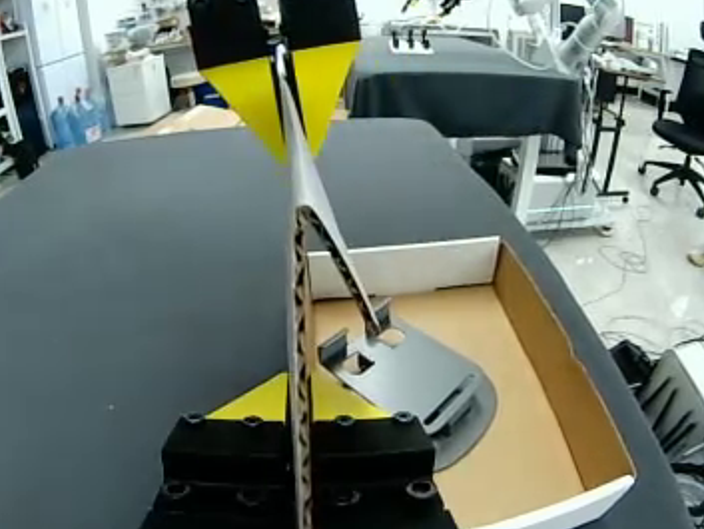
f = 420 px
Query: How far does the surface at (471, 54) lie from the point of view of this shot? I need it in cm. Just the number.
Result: 142.6
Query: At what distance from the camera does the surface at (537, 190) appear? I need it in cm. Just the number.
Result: 160.4
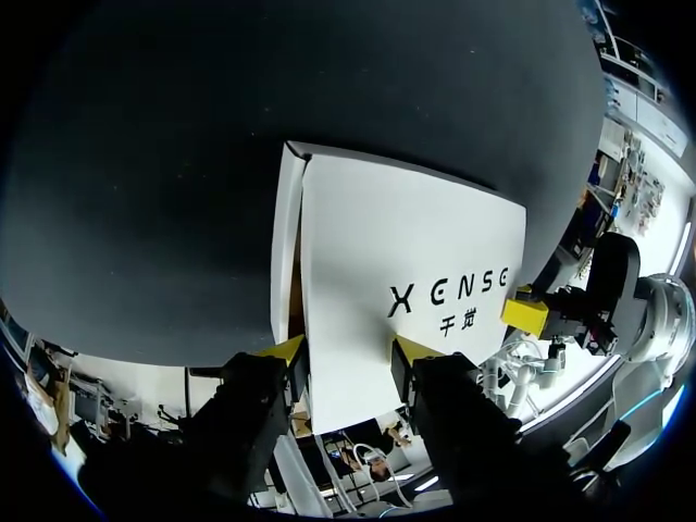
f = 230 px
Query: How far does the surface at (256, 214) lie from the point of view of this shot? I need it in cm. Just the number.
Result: 12.2
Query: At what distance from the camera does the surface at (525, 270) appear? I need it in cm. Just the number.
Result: 38.2
